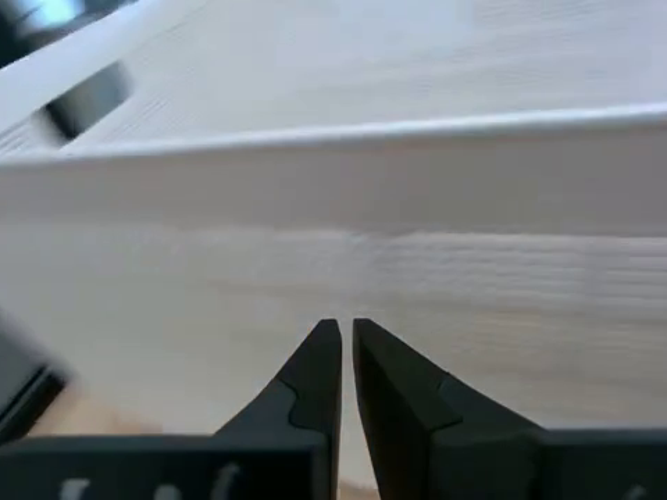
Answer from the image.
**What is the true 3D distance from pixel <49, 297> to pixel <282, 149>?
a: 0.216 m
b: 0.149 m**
b: 0.149 m

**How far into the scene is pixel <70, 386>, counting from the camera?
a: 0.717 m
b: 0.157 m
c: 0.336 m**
c: 0.336 m

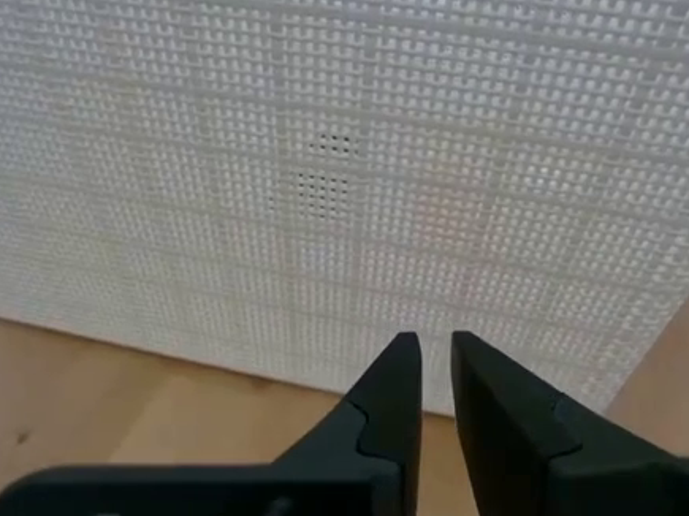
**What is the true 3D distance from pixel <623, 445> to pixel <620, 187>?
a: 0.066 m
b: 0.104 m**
b: 0.104 m

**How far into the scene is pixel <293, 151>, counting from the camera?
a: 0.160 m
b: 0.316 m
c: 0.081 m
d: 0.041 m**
a: 0.160 m

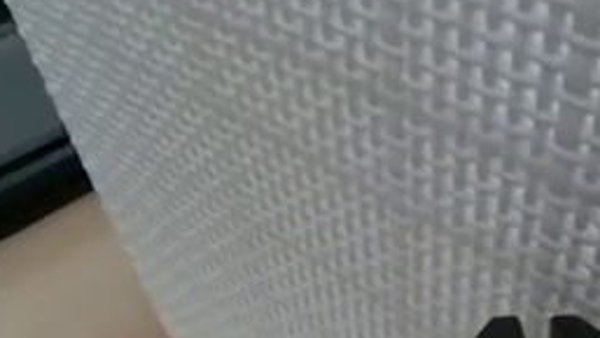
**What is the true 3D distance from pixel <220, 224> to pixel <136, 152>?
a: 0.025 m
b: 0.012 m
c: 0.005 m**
a: 0.025 m

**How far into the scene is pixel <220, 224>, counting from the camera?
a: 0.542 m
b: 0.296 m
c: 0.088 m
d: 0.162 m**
d: 0.162 m

